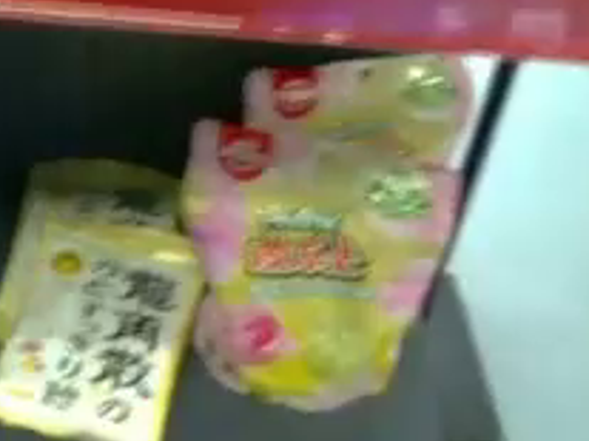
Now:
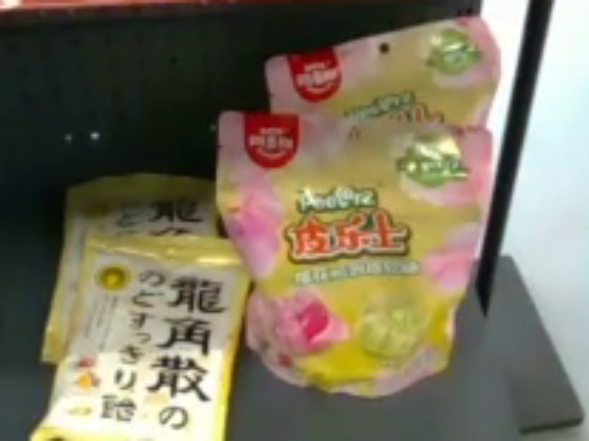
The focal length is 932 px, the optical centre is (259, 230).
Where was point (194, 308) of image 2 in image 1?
[145, 304]
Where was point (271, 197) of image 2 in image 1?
[237, 209]
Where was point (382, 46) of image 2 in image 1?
[363, 72]
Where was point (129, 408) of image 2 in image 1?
[70, 396]
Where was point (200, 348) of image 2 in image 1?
[147, 344]
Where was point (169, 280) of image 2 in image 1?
[122, 272]
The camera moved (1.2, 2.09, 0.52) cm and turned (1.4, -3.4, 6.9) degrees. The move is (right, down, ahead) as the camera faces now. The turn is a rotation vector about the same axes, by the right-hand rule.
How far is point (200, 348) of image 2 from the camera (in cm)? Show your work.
Same point in image 1: (147, 344)
Lens distortion: small
Without the rotation = (147, 344) rotated by (-1.4, 3.4, -6.9) degrees = (218, 376)
Disparity in y = 376 - 348 = 28 px
Pixels from centre = 376 - 230 = 146 px
Depth = (focal length · move down - pixels from centre · move ahead) / disparity = (932 · 2.09 - 146 · 0.52) / 28 = (1947.88 - 75.92) / 28 = 1871.96 / 28 = 66.9 cm
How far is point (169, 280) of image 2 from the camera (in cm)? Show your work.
Same point in image 1: (122, 272)
Lens distortion: small
Without the rotation = (122, 272) rotated by (-1.4, 3.4, -6.9) degrees = (185, 307)
Disparity in y = 307 - 280 = 27 px
Pixels from centre = 307 - 230 = 77 px
Depth = (focal length · move down - pixels from centre · move ahead) / disparity = (932 · 2.09 - 77 · 0.52) / 27 = (1947.88 - 40.04) / 27 = 1907.84 / 27 = 70.7 cm
